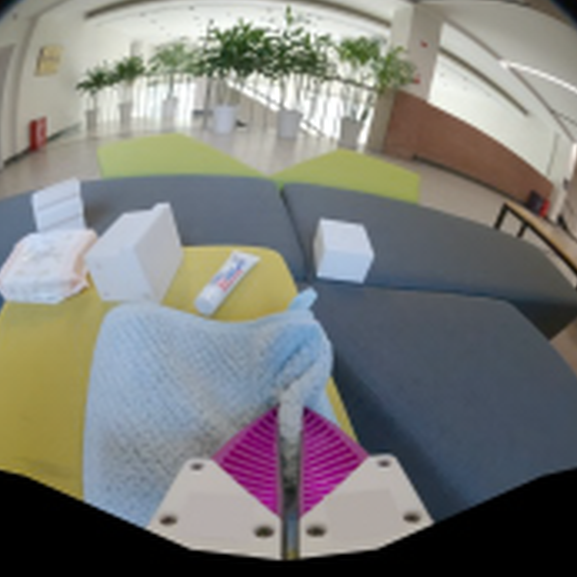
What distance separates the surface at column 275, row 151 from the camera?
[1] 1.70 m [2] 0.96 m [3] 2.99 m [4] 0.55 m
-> [3] 2.99 m
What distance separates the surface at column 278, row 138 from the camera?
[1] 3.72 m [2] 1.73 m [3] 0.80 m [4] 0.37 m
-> [1] 3.72 m
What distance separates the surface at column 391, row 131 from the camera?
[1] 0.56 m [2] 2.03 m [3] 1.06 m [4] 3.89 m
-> [4] 3.89 m
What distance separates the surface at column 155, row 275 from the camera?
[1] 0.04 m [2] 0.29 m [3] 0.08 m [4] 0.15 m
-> [2] 0.29 m
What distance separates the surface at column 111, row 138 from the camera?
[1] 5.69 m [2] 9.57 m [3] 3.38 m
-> [3] 3.38 m
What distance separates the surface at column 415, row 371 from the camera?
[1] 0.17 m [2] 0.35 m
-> [2] 0.35 m
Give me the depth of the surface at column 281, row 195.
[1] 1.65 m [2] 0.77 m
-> [2] 0.77 m
